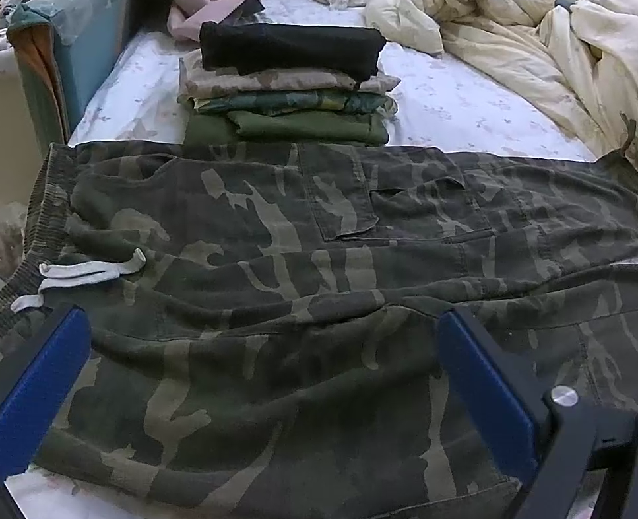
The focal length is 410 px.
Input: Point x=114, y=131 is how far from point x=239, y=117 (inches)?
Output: 6.9
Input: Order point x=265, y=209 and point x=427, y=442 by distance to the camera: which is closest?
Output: point x=427, y=442
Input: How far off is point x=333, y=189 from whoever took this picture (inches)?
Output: 19.0
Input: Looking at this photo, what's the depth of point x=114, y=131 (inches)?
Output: 19.0
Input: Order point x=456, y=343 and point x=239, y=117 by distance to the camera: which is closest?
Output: point x=456, y=343
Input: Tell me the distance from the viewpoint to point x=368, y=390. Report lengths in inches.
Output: 11.6
